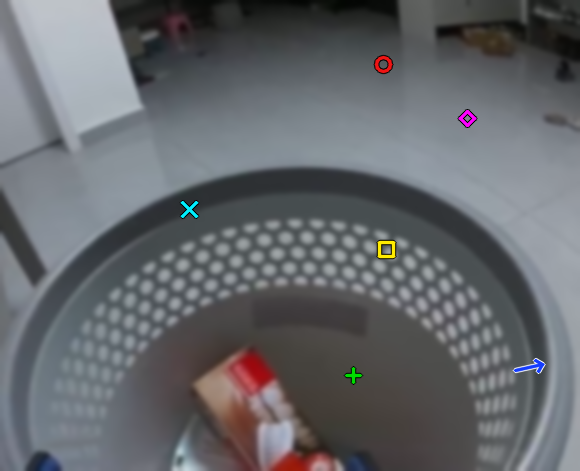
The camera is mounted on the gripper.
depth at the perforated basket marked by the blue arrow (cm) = 16.9
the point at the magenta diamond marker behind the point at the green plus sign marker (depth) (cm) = 174.6
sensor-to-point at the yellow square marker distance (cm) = 30.1
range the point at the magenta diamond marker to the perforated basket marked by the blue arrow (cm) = 215.2
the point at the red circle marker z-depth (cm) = 279.0
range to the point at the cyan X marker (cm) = 29.8
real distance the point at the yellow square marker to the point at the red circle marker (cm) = 276.4
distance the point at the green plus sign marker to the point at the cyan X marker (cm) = 17.3
